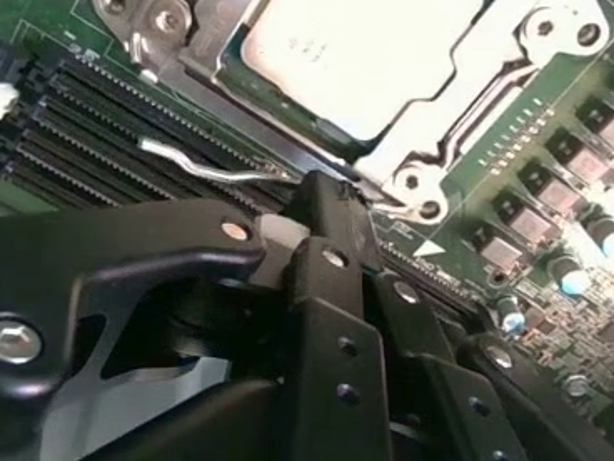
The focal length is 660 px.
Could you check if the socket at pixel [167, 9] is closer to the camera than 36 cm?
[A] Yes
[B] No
A
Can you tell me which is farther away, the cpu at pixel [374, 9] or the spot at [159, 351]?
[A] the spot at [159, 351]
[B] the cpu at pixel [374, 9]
B
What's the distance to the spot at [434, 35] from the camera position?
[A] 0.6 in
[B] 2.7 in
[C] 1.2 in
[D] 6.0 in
D
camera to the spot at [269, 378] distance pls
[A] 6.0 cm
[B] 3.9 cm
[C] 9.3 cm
C
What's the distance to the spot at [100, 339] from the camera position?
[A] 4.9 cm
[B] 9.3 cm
B
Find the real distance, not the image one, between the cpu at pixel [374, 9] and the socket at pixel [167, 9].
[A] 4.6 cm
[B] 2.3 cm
A
